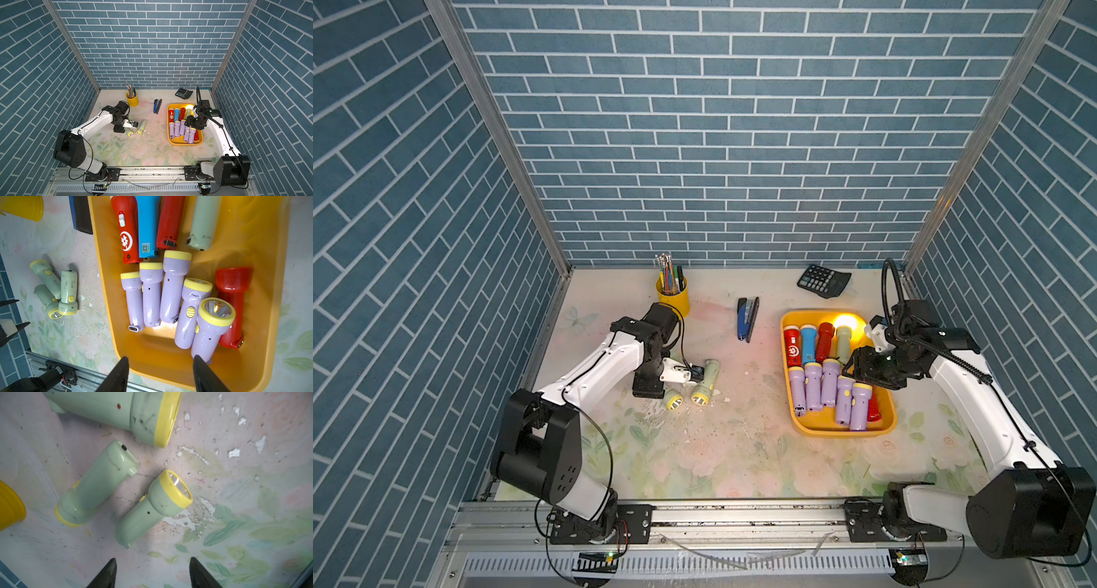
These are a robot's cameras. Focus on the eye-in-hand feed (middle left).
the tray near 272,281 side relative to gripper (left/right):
right
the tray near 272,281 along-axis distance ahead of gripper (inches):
2.1
